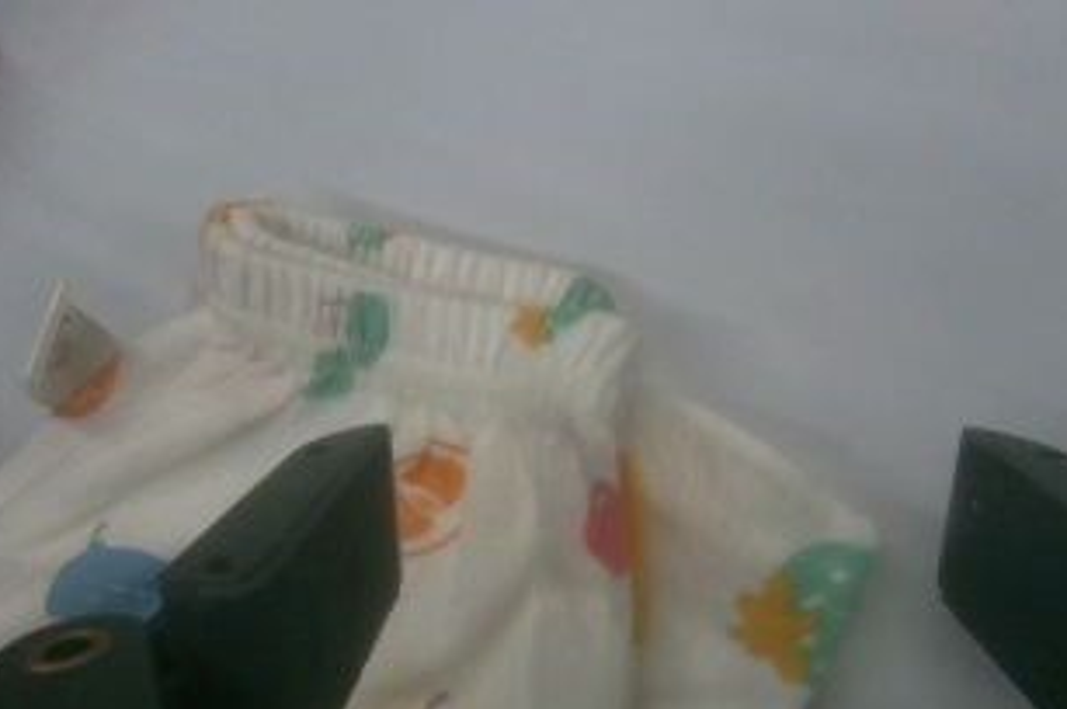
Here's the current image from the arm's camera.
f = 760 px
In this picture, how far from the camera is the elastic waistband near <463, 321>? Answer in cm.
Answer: 13.4 cm
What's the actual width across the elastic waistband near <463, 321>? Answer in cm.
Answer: 3.1 cm
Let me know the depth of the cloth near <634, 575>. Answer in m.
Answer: 0.114 m
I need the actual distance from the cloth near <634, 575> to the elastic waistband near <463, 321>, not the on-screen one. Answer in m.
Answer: 0.054 m
